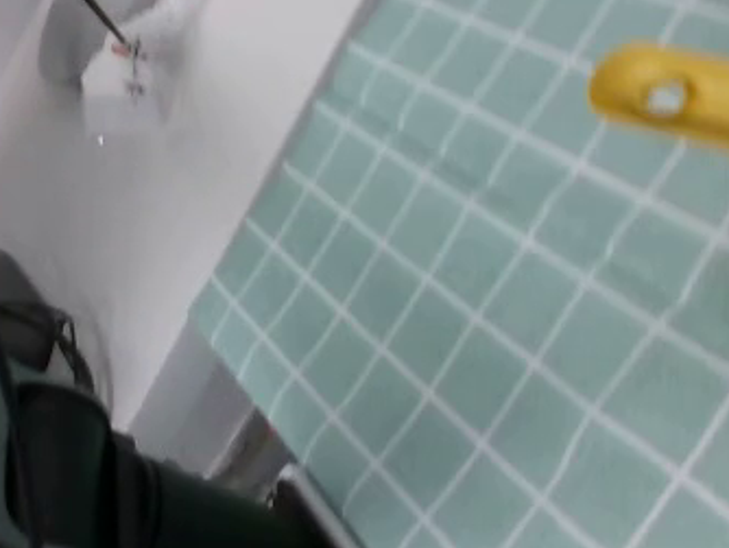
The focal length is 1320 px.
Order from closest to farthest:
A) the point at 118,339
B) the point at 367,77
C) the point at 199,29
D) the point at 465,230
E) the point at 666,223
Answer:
the point at 666,223
the point at 465,230
the point at 367,77
the point at 118,339
the point at 199,29

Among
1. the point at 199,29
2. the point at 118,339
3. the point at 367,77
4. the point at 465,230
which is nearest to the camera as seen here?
the point at 465,230

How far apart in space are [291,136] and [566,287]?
257 mm

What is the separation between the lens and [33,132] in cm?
106.7

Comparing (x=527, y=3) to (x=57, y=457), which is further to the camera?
(x=527, y=3)

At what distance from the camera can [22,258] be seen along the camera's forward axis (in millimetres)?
981

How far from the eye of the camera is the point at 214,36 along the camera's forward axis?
861 mm

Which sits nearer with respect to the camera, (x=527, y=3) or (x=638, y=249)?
(x=638, y=249)

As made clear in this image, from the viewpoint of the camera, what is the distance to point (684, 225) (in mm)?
488

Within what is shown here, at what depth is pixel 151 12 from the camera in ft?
3.085

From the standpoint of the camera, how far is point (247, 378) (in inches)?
26.67

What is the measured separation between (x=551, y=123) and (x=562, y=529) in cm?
17.9

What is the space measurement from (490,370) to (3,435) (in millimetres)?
194

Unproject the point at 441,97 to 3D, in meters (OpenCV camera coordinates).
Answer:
(0.037, -0.084, 0.636)

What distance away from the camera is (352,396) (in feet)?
1.982

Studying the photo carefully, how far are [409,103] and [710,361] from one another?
0.248 meters

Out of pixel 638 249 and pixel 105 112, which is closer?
pixel 638 249

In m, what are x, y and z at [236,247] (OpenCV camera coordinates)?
(-0.071, -0.015, 0.738)

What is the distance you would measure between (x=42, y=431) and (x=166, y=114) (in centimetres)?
40.5

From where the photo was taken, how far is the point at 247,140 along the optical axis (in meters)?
0.775

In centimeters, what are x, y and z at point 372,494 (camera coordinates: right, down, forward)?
(0.3, 9.5, 56.8)

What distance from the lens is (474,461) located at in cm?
52.8

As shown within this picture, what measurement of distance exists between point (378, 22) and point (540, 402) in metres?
0.276
